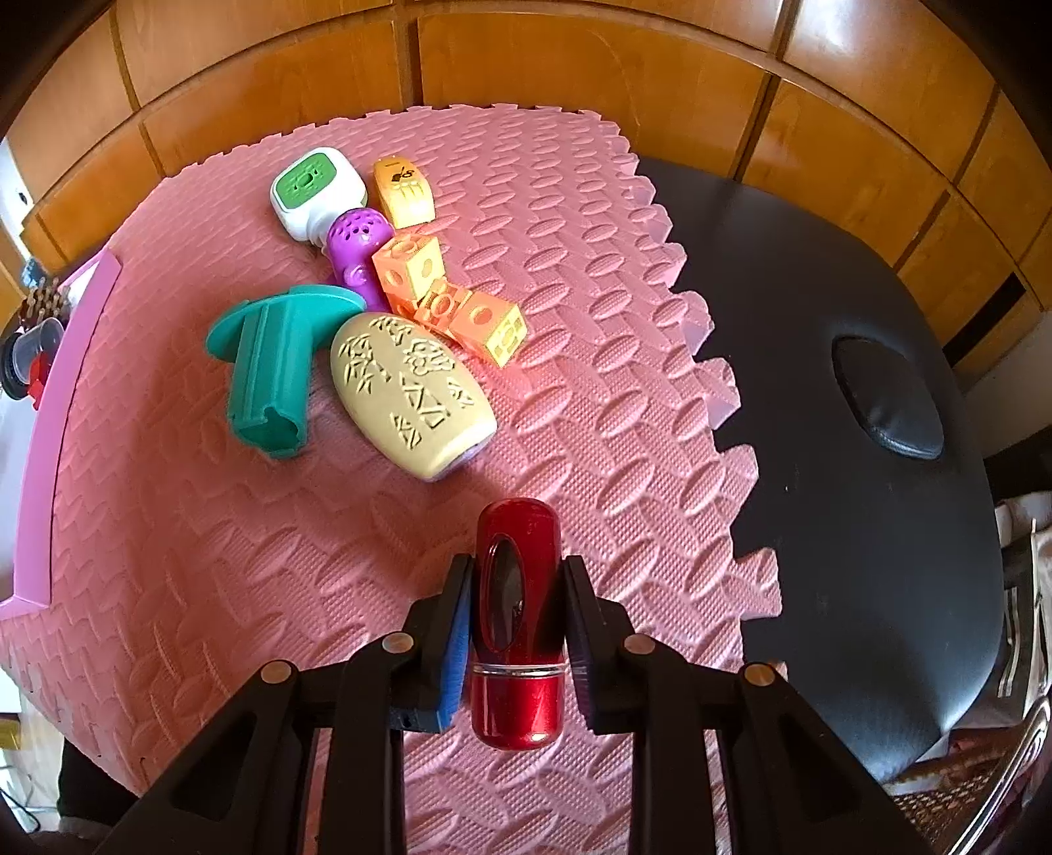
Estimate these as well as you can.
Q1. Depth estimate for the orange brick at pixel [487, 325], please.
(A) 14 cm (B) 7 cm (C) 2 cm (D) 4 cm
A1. A

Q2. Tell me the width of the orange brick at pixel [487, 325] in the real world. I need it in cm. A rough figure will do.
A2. 3 cm.

